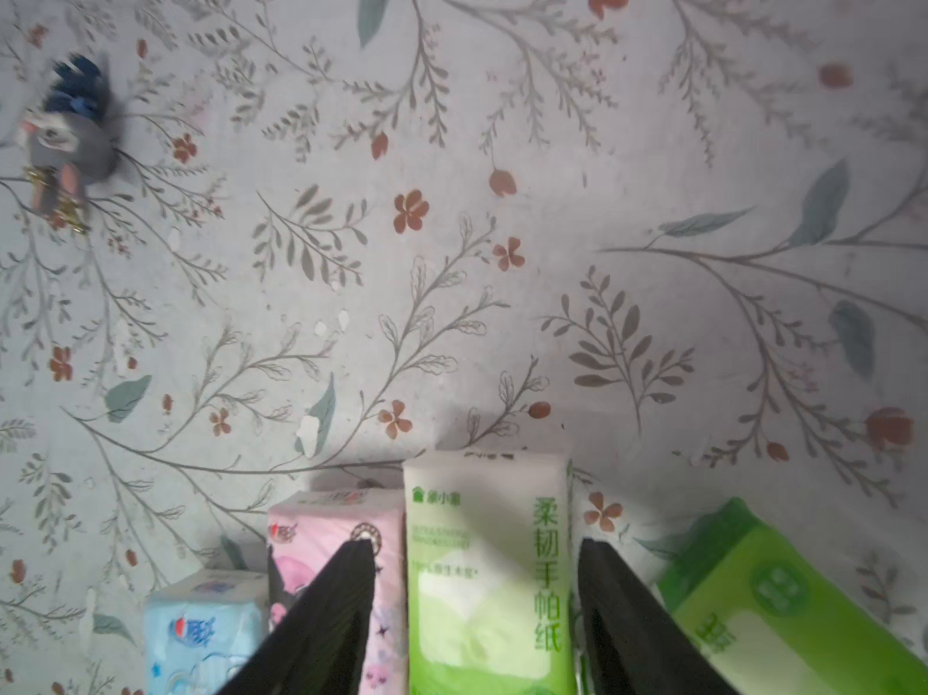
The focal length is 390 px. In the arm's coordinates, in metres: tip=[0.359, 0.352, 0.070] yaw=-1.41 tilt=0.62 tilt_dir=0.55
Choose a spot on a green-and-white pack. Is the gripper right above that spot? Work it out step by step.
Green-and-white pack: pixel (489, 575)
Spot straight below the gripper: (496, 533)
Error right in the picture ≈ -0.003 m
Error up in the picture ≈ -0.012 m
Picture right, in the arm's axes = (cos(yaw), sin(yaw)) = (cos(-1.41), sin(-1.41)) = (0.160, -0.987)
Picture up, in the arm's axes = (-sin(yaw), cos(yaw)) = (0.987, 0.160)
Move = error right × picture right + error up × picture up = -0.003 × (0.160, -0.987) + (-0.012) × (0.987, 0.160) = (-0.012, 0.001) m
Target = tip + move = (0.359, 0.352) + (-0.012, 0.001) = (0.347, 0.353) m
Distance to move = √((-0.012)² + 0.001²) = 0.012 m
Lined up (within 0.02 m)? 0.012 < 0.02, so yes
